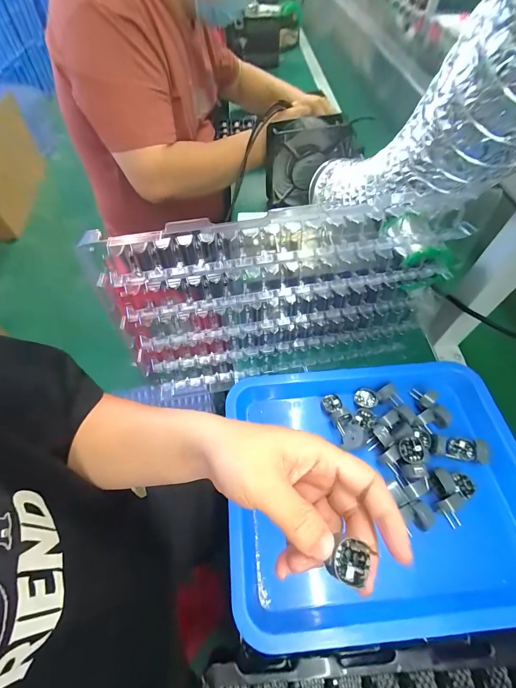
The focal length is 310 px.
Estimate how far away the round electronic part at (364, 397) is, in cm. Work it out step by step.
Opposite edges: (353, 399), (377, 399)
True size ≈ 3.2 cm
Size in pixels = 377 - 353 = 24 px
Depth = focal length * true size / size in pixels = 310 * 3.2 / 24 = 41.3 cm
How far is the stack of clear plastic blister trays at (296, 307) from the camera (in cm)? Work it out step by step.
Opposite edges: (91, 277), (466, 232)
True size ≈ 43.3 cm
Size in pixels = sqrt((466 - 91)^2 + (277 - 232)^2) = 378 px
Depth = focal length * true size / size in pixels = 310 * 43.3 / 378 = 35.5 cm
